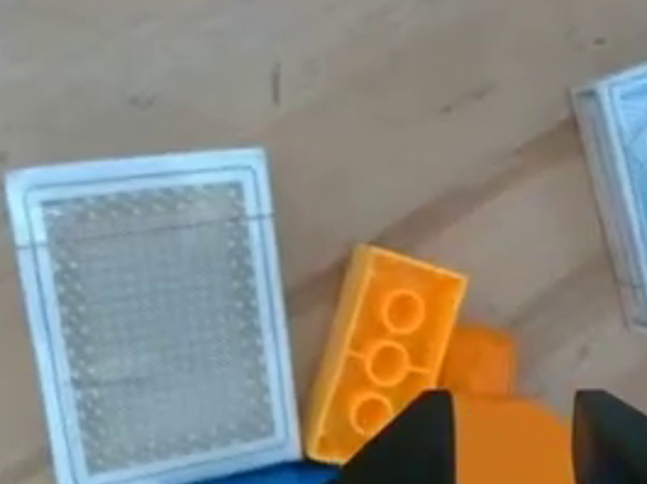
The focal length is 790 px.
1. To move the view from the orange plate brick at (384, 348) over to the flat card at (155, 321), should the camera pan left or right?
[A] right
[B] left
B
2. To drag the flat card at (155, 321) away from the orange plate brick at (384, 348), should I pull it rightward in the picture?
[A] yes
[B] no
B
